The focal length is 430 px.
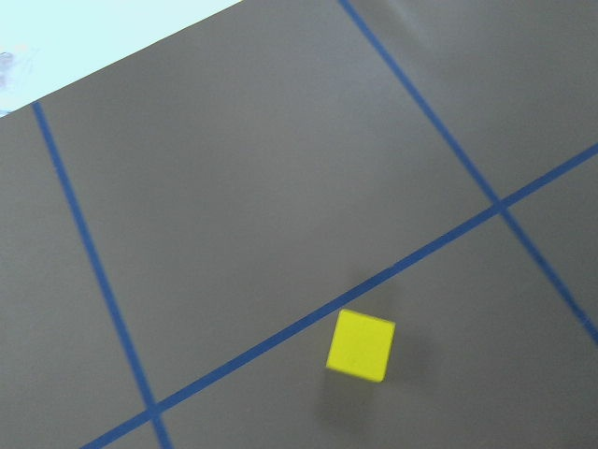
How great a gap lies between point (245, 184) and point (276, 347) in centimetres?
18.1

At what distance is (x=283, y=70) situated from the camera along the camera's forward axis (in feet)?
1.756

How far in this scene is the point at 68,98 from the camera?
1.759 feet

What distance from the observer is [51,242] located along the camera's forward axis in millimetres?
477

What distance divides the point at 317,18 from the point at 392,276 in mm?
345

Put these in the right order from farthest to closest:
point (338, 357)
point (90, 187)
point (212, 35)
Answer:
point (212, 35) > point (90, 187) > point (338, 357)

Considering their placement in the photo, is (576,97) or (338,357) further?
(576,97)

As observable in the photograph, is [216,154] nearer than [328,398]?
No

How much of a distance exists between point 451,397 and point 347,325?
129 millimetres

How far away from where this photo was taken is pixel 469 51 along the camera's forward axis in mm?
532

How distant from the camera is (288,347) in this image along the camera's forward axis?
1.420 feet

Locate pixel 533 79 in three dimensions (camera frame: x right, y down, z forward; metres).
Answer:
(0.280, -0.175, 0.516)

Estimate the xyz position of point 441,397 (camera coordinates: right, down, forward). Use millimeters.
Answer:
(135, 162, 412)

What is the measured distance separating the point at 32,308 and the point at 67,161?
0.171 m

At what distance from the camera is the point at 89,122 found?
524mm

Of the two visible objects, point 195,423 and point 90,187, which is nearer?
point 195,423

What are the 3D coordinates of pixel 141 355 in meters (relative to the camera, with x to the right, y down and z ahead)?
(-0.159, 0.130, 0.437)

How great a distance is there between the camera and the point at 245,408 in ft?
1.369

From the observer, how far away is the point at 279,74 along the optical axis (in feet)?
1.750

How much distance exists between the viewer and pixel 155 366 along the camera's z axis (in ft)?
1.421

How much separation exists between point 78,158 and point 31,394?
0.259 meters

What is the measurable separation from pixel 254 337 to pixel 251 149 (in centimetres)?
21.2

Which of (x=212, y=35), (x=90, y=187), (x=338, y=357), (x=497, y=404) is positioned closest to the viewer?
(x=338, y=357)
